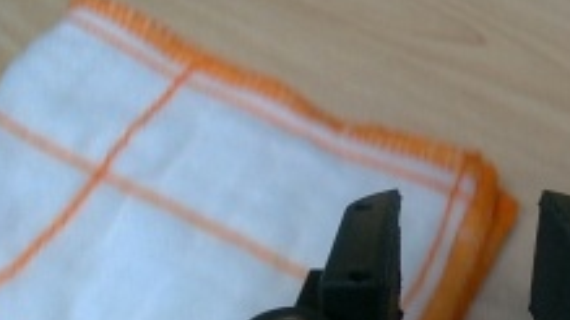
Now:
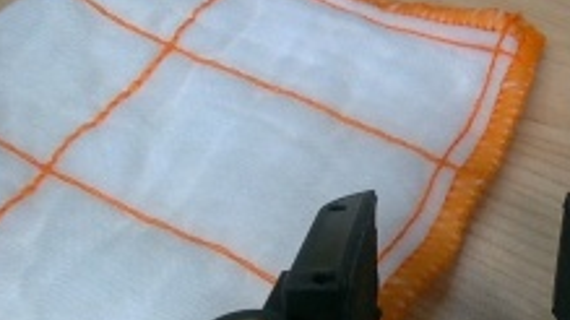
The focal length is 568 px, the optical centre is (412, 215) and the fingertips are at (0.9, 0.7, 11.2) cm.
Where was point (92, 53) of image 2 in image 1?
[10, 185]
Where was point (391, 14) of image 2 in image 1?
[345, 138]
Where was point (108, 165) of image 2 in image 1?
out of view
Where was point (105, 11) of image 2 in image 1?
[26, 135]
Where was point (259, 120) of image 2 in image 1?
[199, 271]
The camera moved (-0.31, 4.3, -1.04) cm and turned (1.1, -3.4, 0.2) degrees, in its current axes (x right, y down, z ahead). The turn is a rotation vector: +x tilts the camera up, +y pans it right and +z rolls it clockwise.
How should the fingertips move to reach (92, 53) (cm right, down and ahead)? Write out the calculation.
Same point in image 1: (10, 185)
Lens distortion: small
With the camera's turn undone = (10, 185) rotated by (-1.1, 3.4, -0.2) degrees = (59, 198)
Shift in y = 198 - 53 = 145 px
Pixels from centre = 198 - 215 = -17 px
Depth = (focal length · move down - pixels from centre · move ahead) / shift = (568 · 4.3 - (-17) · (-1.04)) / 145 = (2442.4 - 17.68) / 145 = 2424.72 / 145 = 16.7 cm
Right of the camera = (x - centre x) · depth / focal length = (92 - 412) · 16.7 / 568 = -9.4 cm
Down from the camera = (y - centre y) · depth / focal length = (53 - 215) · 16.7 / 568 = -4.8 cm
Offset = (right, down, depth) - fingertips = (-9.4, -4.8, 16.7) - (0.9, 0.7, 11.2) = (-10.3, -5.5, 5.5) cm
Would the fingertips close on that exact spot? no
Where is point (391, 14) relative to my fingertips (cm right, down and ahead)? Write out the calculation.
Same point in image 1: (345, 138)
Lens distortion: small
With the camera's turn undone = (345, 138) rotated by (-1.1, 3.4, -0.2) degrees = (379, 150)
Shift in y = 150 - 14 = 136 px
Pixels from centre = 150 - 215 = -65 px
Depth = (focal length · move down - pixels from centre · move ahead) / shift = (568 · 4.3 - (-65) · (-1.04)) / 136 = (2442.4 - 67.6) / 136 = 2374.8 / 136 = 17.5 cm
Right of the camera = (x - centre x) · depth / focal length = (391 - 412) · 17.5 / 568 = -0.6 cm
Down from the camera = (y - centre y) · depth / focal length = (14 - 215) · 17.5 / 568 = -6.2 cm
Offset = (right, down, depth) - fingertips = (-0.6, -6.2, 17.5) - (0.9, 0.7, 11.2) = (-1.5, -6.9, 6.3) cm
Would the fingertips close on that exact spot? no
